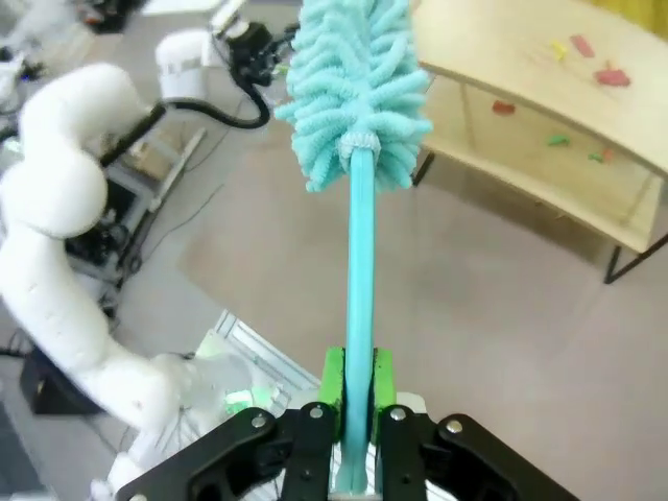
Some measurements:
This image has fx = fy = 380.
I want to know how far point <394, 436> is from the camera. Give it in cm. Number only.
9.7

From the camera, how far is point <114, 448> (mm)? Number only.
1831

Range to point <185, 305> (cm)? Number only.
190.8

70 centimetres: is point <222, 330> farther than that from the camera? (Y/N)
Y

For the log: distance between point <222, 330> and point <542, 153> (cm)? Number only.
79.9

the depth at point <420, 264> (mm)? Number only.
644

